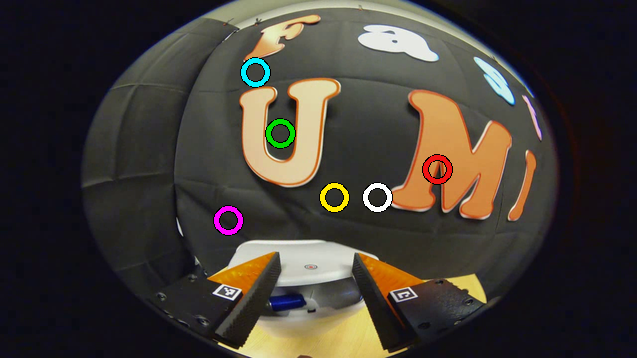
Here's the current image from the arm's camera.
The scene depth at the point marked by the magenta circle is 51.2 centimeters.
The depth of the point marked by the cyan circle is 35.4 centimeters.
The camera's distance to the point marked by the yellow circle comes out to 35.1 centimeters.
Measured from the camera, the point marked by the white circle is 31.5 centimeters away.
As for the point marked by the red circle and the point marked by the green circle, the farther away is the point marked by the green circle.
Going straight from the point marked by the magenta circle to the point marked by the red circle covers 65.8 centimeters.
